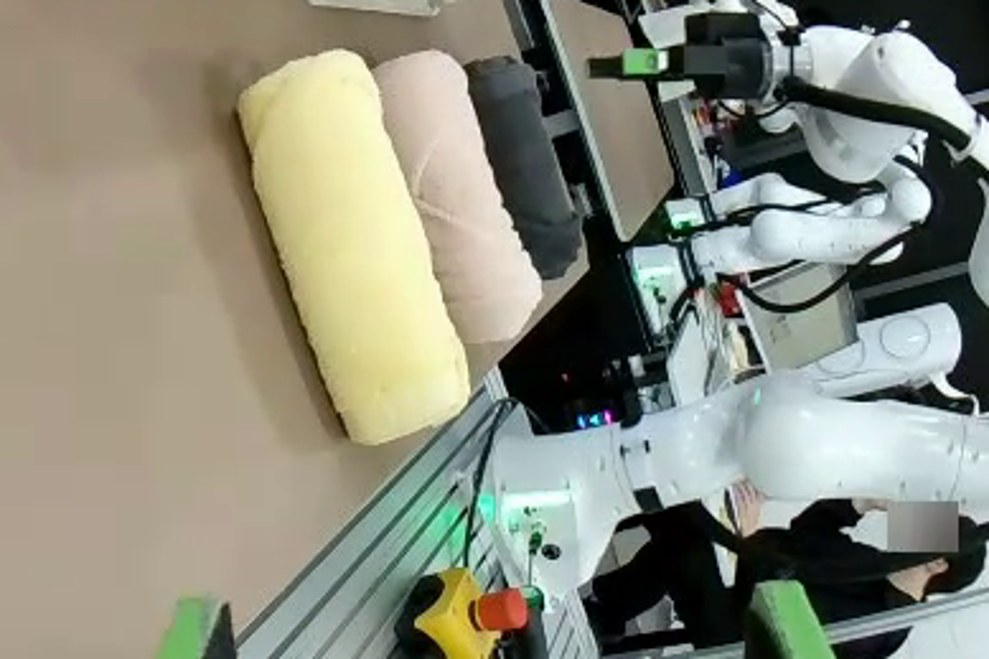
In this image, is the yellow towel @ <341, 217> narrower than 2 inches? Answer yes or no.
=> No
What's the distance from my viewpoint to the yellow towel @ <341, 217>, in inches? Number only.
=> 18.7
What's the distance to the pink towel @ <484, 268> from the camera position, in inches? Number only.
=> 25.8
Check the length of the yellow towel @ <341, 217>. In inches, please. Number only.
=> 8.2
